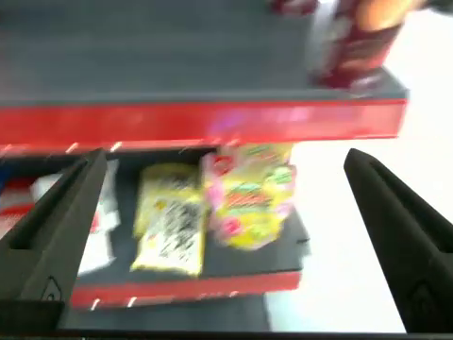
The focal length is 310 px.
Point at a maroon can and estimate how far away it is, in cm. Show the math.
Location: (367, 22)
Opposite edges: (332, 20), (388, 50)
Size in the image = sqrt((388 - 332)**2 + (50 - 20)**2) = 64 px
Real size ~ 5.4 cm
Distance = focal length * real size / size in the image = 310 * 5.4 / 64 = 26.2 cm
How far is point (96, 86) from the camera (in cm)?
29.5
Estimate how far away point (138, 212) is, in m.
0.694
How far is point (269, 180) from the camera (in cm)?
56.1
